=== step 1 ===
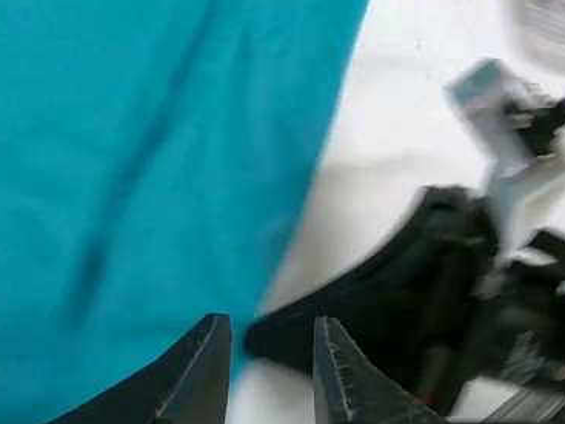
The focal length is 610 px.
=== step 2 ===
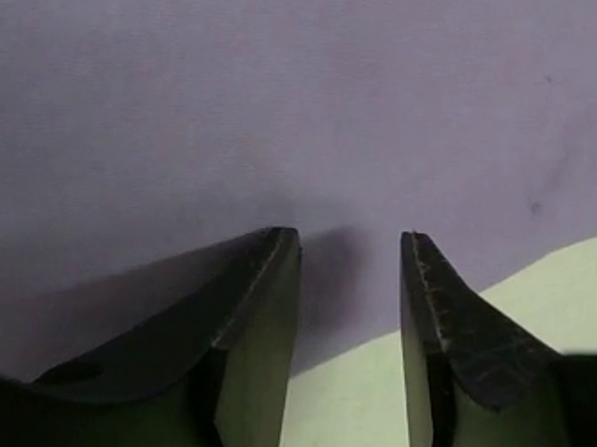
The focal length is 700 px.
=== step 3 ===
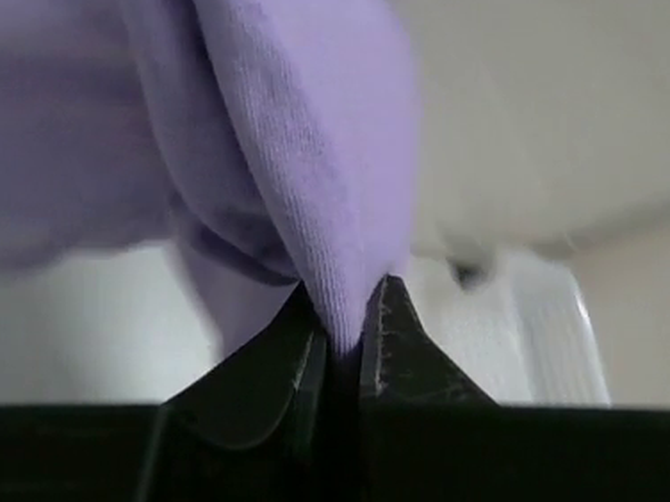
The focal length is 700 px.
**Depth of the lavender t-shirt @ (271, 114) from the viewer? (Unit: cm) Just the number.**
11.6

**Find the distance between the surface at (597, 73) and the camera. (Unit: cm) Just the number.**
46.1

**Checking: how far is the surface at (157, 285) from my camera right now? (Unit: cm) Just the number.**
47.0

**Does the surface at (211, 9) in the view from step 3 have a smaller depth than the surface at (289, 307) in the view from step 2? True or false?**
true

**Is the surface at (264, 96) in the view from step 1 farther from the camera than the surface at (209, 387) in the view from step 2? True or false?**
true

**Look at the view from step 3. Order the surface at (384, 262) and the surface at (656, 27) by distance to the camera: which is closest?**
surface at (384, 262)

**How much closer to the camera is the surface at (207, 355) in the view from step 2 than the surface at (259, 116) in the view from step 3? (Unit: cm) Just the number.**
3.0

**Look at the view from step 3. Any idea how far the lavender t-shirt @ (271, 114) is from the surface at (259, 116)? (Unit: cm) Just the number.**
0.2

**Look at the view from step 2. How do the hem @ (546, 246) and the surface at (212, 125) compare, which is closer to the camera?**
surface at (212, 125)

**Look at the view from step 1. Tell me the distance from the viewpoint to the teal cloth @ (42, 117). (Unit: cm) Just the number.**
24.1

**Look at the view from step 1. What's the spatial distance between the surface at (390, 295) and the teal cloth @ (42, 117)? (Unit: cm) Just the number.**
16.3

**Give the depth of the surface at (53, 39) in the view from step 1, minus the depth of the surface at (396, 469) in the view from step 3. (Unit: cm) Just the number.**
21.4

